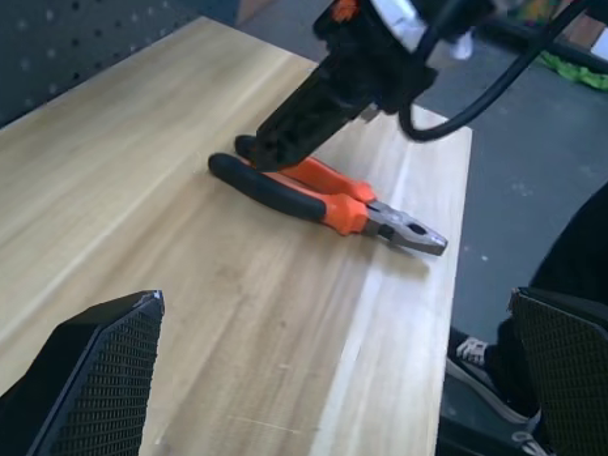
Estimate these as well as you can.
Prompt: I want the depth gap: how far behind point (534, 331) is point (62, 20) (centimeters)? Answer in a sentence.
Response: Depth difference is 22.2 cm.

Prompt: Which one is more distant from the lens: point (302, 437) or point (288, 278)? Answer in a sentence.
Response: Point (288, 278) is the more distant one.

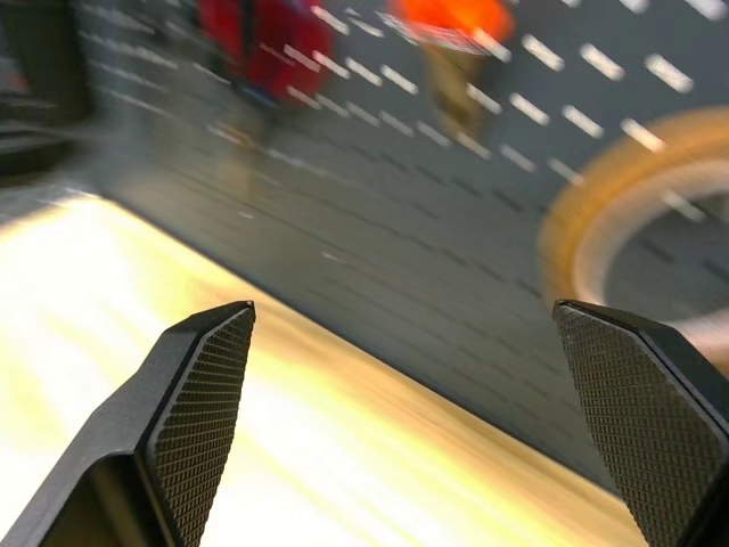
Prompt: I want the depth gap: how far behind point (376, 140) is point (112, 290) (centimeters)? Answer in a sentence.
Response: Depth difference is 18.6 cm.

